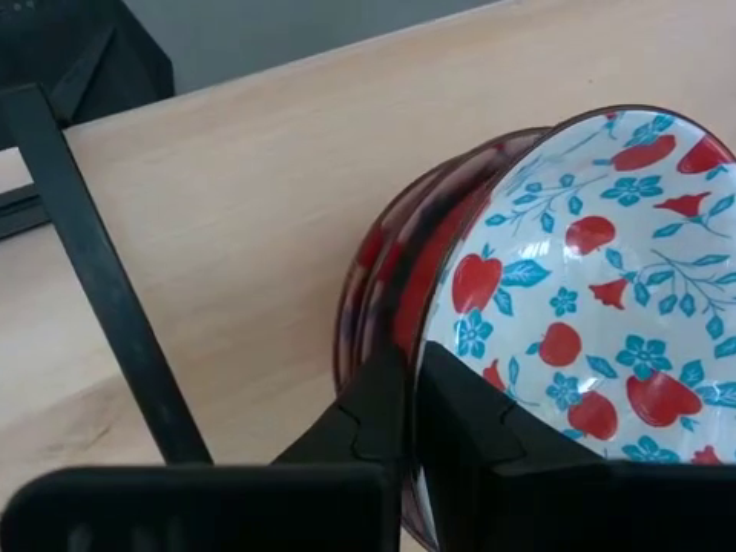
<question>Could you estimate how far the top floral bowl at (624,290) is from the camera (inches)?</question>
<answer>6.0 in</answer>
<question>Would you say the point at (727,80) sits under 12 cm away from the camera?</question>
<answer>no</answer>
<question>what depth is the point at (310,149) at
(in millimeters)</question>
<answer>178 mm</answer>
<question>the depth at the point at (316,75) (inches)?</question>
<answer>7.0 in</answer>
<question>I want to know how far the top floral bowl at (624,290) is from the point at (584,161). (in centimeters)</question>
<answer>4.7 cm</answer>
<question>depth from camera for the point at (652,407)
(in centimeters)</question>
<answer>15.1 cm</answer>
